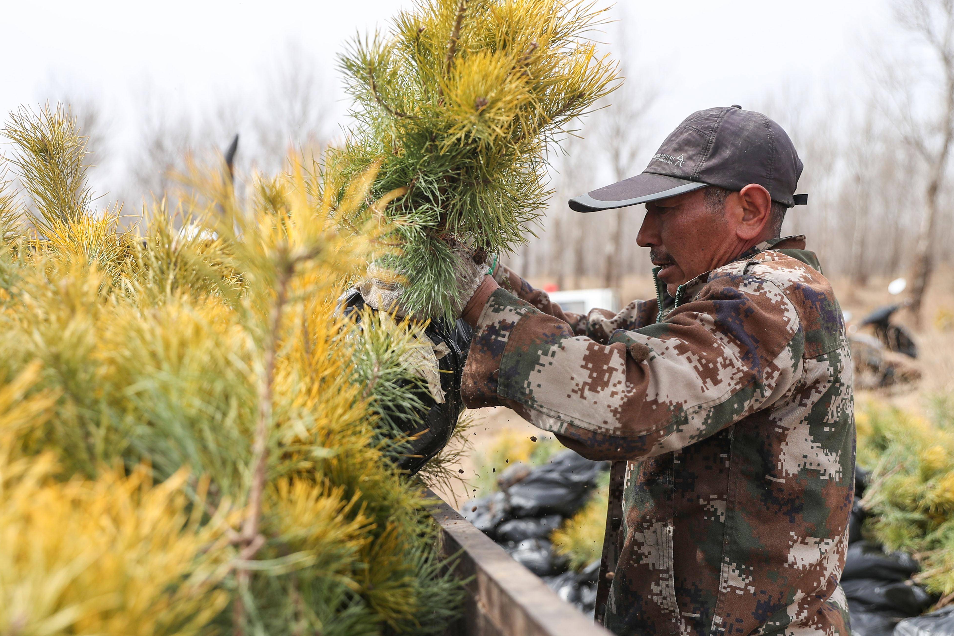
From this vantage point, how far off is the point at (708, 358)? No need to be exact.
roughly 37 inches

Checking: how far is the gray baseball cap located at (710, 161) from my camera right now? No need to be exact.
roughly 45 inches

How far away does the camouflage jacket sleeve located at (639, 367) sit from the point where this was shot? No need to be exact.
roughly 37 inches

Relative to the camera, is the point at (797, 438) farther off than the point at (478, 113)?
yep

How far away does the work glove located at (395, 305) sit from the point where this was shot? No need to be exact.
roughly 38 inches

